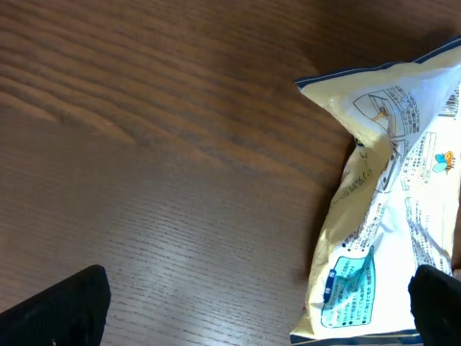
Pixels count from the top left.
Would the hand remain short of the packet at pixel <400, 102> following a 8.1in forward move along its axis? No
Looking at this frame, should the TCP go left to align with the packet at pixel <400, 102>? No
